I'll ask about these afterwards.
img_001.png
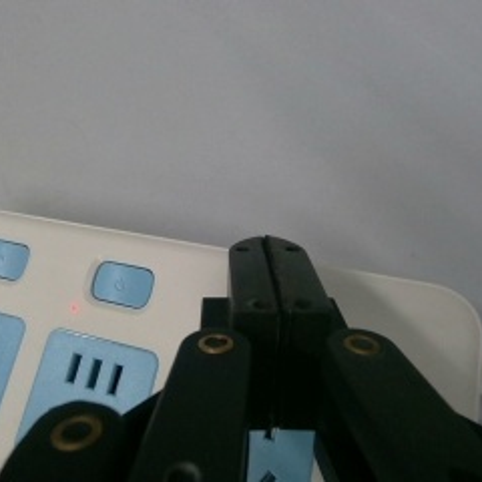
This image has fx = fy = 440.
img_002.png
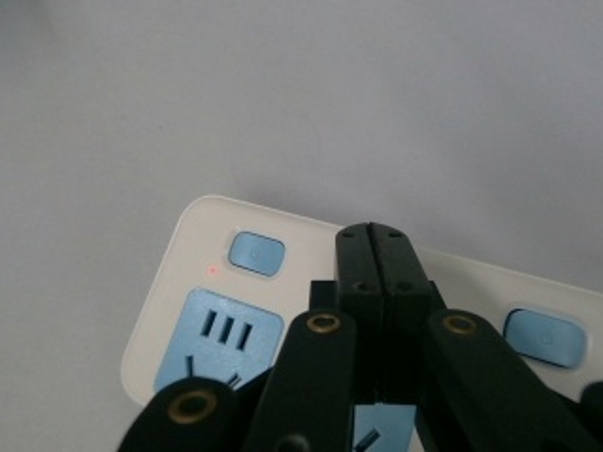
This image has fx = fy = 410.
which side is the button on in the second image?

right

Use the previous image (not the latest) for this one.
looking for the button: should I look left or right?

left

